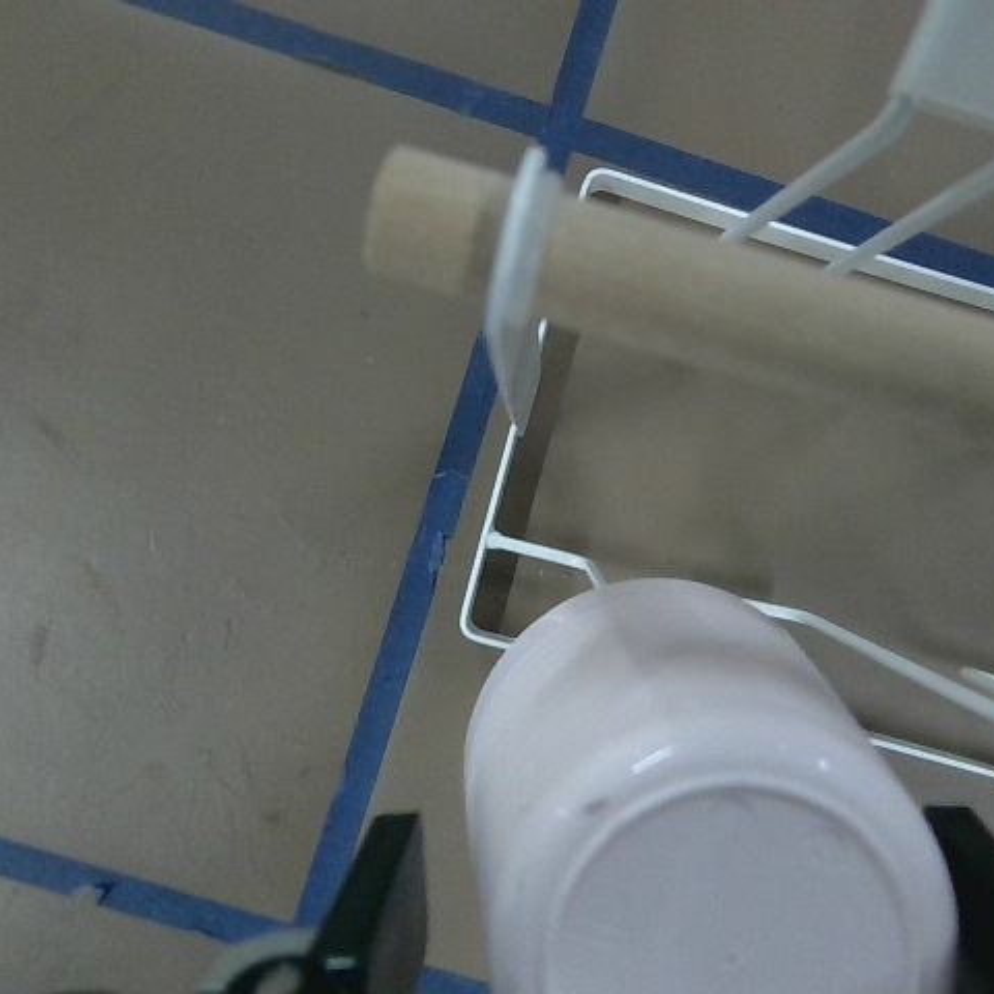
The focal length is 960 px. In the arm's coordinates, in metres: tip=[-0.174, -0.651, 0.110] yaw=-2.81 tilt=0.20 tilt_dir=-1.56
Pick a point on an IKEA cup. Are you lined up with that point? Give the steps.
IKEA cup: at (696, 827)
Spot straight below the gripper: (667, 843)
Error right in the picture ≈ -0.002 m
Error up in the picture ≈ 0.016 m
Picture right, in the arm's axes = (cos(yaw), sin(yaw)) = (cos(-2.81), sin(-2.81)) = (-0.946, -0.326)
Picture up, in the arm's axes = (-sin(yaw), cos(yaw)) = (0.326, -0.946)
Move = error right * picture right + error up * picture up = -0.002 * (-0.946, -0.326) + 0.016 * (0.326, -0.946) = (0.007, -0.014) m
New position = tip + move = (-0.174, -0.651) + (0.007, -0.014) = (-0.167, -0.665) m
Distance to move = sqrt(0.007^2 + (-0.014)^2) = 0.016 m
Lined up (within 0.02 m)? 0.016 < 0.02, so yes
